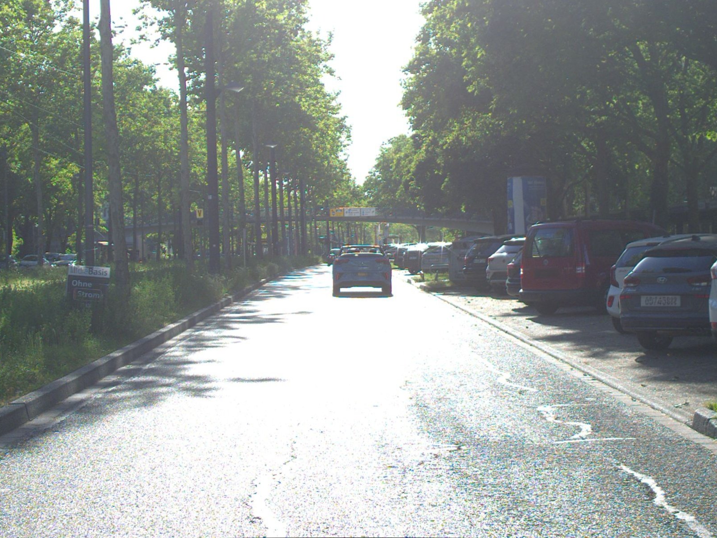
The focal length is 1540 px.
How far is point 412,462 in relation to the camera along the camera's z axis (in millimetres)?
10725

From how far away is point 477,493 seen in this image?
9427 millimetres

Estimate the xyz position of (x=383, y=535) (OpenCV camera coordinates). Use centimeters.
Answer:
(13, 139, 807)

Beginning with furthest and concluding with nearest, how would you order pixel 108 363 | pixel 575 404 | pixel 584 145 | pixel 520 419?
pixel 584 145 > pixel 108 363 > pixel 575 404 > pixel 520 419

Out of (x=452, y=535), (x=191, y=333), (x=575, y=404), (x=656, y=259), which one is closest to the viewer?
(x=452, y=535)

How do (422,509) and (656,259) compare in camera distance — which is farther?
(656,259)

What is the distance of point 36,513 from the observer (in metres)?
8.72

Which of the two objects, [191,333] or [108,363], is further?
[191,333]

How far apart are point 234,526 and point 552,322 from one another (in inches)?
776

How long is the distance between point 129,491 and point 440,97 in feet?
185

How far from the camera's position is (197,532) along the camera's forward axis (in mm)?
8077

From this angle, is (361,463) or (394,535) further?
(361,463)

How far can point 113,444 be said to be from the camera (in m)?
11.6

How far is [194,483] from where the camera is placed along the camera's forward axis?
9665 mm

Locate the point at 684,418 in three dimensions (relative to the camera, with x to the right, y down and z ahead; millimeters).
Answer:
(2834, 1291, 13401)

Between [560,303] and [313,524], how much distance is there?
22.0 metres

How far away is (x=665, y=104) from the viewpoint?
242 feet

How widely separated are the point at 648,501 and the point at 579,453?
1977 mm

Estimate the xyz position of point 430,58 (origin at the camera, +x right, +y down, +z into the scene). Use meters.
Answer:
(3.07, -8.95, 65.54)

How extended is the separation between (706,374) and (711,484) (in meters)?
7.15

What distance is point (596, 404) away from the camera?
14.6 m

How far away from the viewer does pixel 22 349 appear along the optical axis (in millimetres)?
16989

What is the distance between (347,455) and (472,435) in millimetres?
1564
